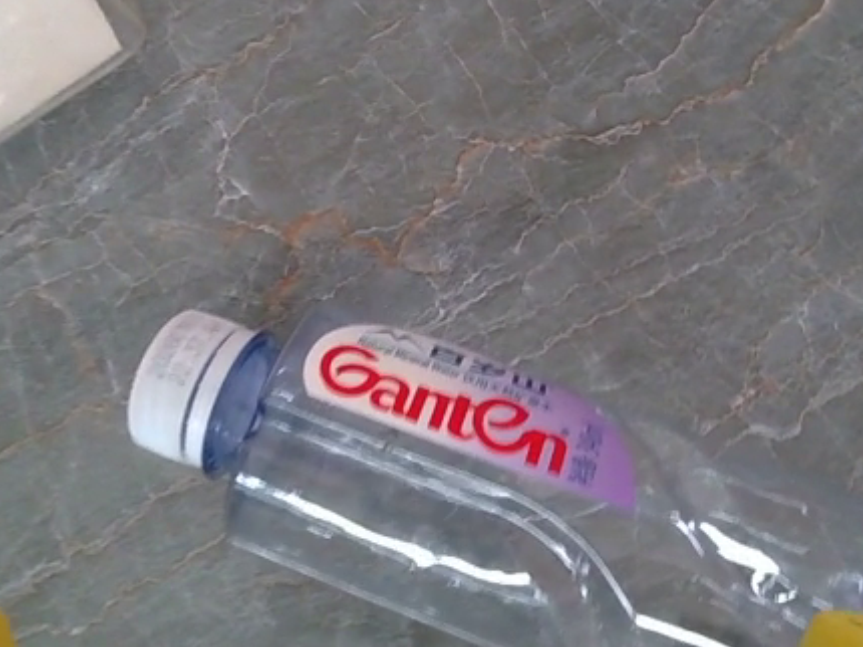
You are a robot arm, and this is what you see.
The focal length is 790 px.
With the white cap located at (183, 368) as the goal, is the required motion of the bottle to the left or to the right in the image? Answer: Left.
Getting the white cap located at (183, 368) to the purple-and-white label means moving it which way on screen, right or left? Answer: Right.
which way does the white cap located at (183, 368) move in the image to get to the bottle, up or down? Answer: Down.
